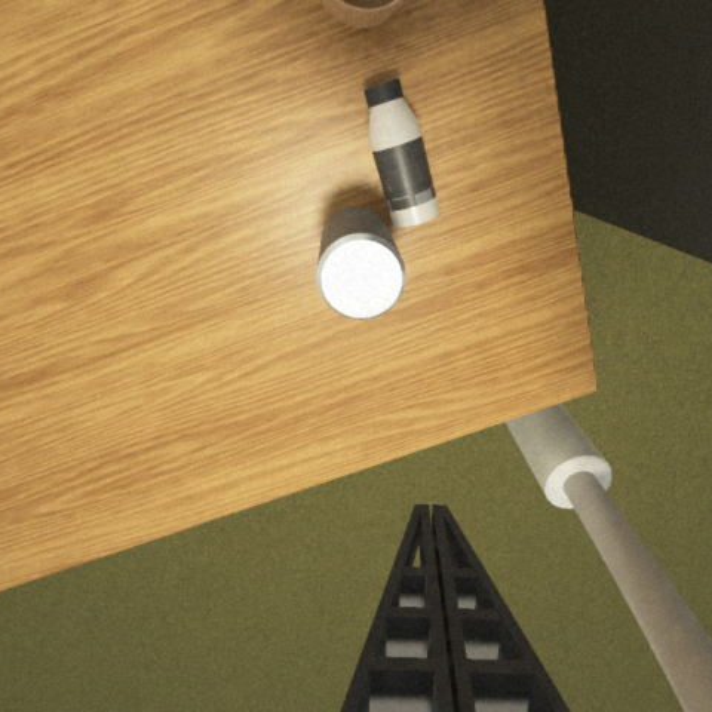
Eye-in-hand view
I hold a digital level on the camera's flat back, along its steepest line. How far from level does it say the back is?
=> 27 deg.
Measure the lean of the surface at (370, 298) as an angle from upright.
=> 90 deg.
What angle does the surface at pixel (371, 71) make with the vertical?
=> 90 deg.
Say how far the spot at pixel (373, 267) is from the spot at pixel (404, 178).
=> 9.9 cm.
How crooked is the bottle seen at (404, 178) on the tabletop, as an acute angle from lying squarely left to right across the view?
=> 72 deg.
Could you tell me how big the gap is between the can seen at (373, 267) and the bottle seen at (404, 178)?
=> 0.5 cm.
